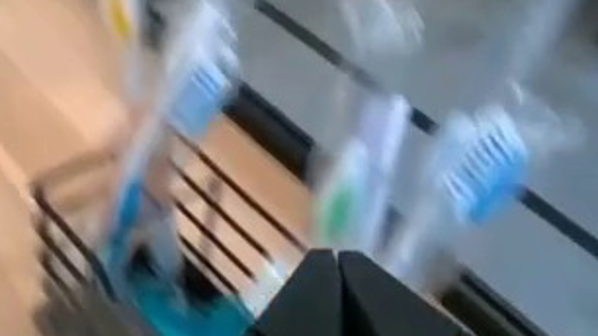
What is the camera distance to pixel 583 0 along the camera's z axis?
2874 mm

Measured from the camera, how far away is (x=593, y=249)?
173.5 centimetres

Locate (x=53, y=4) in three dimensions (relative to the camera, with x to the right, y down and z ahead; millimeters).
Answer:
(-203, -135, 517)

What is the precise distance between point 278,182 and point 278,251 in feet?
0.197

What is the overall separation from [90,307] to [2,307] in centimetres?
11.1

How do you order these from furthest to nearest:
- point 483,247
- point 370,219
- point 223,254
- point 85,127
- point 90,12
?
point 483,247, point 90,12, point 85,127, point 223,254, point 370,219

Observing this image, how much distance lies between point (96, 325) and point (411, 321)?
18.9 centimetres

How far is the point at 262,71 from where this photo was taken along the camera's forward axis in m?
1.952

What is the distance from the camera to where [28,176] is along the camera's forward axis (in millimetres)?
386

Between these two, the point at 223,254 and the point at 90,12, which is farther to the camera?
the point at 90,12

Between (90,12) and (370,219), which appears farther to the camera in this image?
(90,12)

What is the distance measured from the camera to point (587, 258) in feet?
5.573

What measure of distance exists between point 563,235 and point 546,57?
0.942m

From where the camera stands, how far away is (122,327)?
0.231m

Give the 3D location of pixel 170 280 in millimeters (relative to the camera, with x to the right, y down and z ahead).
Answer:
(-65, 57, 319)

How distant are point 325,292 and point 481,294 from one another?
0.317 meters

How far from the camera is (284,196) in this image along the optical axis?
0.424m

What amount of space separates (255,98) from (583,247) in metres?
1.520

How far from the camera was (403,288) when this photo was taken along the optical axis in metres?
0.089

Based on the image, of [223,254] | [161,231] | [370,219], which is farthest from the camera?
[223,254]

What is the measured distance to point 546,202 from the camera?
182.4 centimetres

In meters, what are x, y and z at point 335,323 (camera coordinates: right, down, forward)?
(0.004, 0.019, 0.077)
